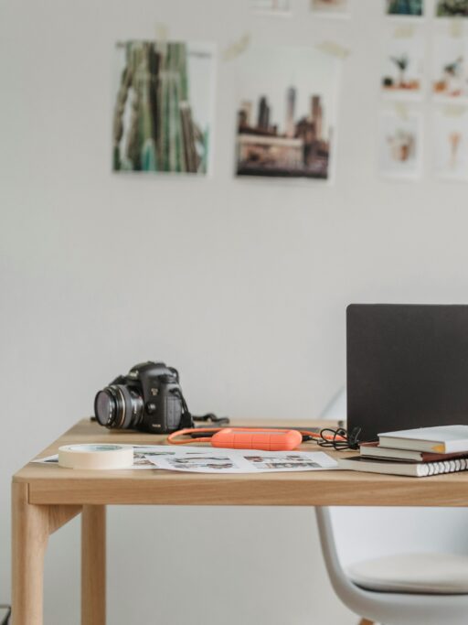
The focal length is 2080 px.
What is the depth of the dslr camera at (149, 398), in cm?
338.9
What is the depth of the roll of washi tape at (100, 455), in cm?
304.3
